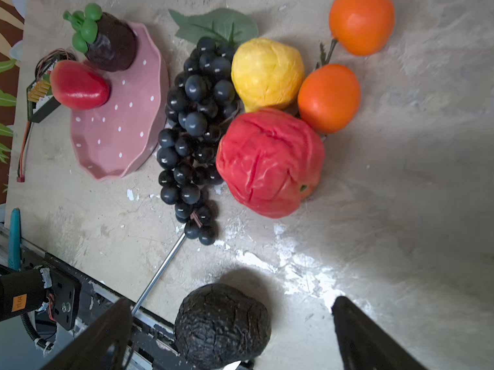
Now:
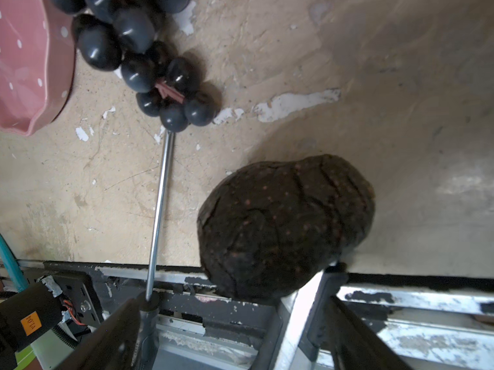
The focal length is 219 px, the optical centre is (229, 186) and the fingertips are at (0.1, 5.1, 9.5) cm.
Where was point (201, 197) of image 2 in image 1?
[188, 278]
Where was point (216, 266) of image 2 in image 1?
[182, 338]
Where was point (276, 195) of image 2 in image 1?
[222, 317]
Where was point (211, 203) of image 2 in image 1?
[192, 302]
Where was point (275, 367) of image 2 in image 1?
out of view
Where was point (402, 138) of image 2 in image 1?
[296, 309]
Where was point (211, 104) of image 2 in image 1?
[214, 237]
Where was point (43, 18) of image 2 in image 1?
[145, 132]
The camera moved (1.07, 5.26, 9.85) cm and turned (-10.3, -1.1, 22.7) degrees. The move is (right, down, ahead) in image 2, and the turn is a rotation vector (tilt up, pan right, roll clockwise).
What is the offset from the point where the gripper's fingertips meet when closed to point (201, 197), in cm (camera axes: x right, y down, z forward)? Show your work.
Same point in image 1: (188, 278)
Lens distortion: small, but non-square pixels can throw off triangulation
Depth ≈ 15.7 cm
Right of the camera = (x - centre x) · depth / focal length = (201 - 229) · 15.7 / 219 = -2.0 cm
Down from the camera = (y - centre y) · depth / focal length = (197 - 186) · 15.7 / 219 = 0.8 cm
Offset = (right, down, depth) - fingertips = (-2.0, 0.8, 15.7) - (0.1, 5.1, 9.5) = (-2.1, -4.3, 6.2) cm
Would closing now pinch that exact spot? no
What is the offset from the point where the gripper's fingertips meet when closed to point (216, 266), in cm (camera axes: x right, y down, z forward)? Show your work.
Same point in image 1: (182, 338)
Lens distortion: small, but non-square pixels can throw off triangulation
Depth ≈ 8.7 cm
Right of the camera ≈ -0.5 cm
Down from the camera ≈ 3.0 cm
Offset = (right, down, depth) - fingertips = (-0.5, 3.0, 8.7) - (0.1, 5.1, 9.5) = (-0.6, -2.1, -0.8) cm
Would closing now pinch that exact spot? no
